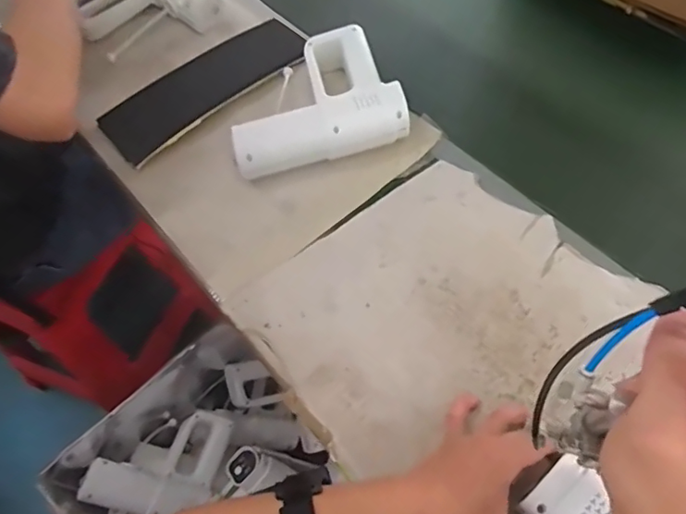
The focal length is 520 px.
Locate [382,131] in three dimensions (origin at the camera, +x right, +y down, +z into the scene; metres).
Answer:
(0.047, -0.149, 0.618)

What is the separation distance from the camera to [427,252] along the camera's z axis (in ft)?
1.875

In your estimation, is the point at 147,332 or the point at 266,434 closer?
the point at 266,434

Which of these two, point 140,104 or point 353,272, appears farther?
point 140,104

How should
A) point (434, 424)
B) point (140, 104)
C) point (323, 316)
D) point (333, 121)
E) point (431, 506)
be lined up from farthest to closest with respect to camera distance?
point (140, 104), point (333, 121), point (323, 316), point (434, 424), point (431, 506)

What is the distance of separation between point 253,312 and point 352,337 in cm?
11.0

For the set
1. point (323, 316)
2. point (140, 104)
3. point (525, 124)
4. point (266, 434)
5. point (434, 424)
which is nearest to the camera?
point (434, 424)

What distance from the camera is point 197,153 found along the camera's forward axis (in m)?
0.674

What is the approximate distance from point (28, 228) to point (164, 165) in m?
0.257

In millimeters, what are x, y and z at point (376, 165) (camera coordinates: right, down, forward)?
(41, -112, 638)

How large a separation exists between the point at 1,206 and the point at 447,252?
2.026 feet

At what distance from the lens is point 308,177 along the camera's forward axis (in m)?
0.640

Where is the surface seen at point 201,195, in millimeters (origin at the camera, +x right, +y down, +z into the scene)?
(-175, -76, 641)

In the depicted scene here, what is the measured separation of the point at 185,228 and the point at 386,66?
0.362m

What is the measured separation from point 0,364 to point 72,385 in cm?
27.8

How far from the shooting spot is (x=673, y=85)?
0.756 metres

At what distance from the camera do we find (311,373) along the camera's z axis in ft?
1.663

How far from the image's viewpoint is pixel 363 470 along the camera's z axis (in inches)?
18.11

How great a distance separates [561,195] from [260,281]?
52.1 centimetres

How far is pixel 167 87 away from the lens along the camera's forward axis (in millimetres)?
731

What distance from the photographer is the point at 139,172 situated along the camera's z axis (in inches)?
26.06

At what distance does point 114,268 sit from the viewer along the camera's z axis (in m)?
1.020

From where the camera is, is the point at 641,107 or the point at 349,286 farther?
the point at 641,107
